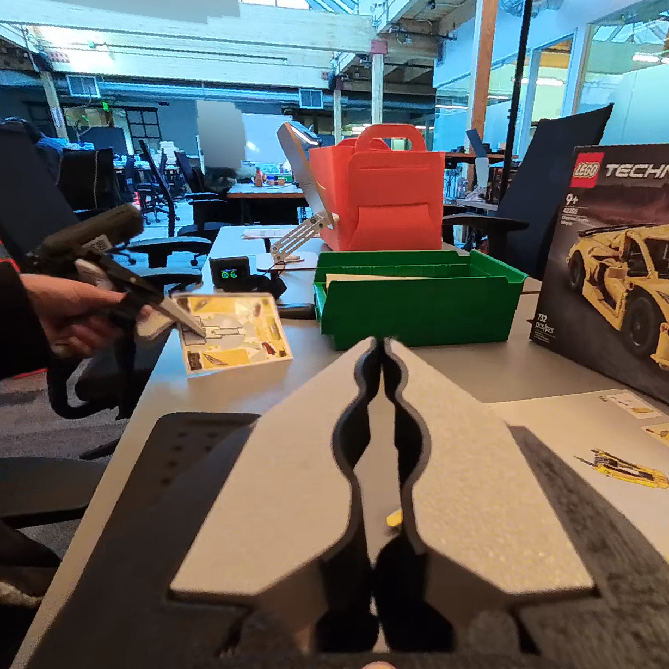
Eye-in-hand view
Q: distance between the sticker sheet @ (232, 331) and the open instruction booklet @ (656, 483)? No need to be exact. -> 51 cm
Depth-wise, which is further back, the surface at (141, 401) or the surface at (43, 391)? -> the surface at (43, 391)
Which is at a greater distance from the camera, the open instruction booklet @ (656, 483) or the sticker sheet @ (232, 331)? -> the sticker sheet
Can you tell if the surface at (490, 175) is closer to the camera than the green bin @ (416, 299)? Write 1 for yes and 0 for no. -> 0
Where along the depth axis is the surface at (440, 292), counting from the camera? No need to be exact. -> 60 cm
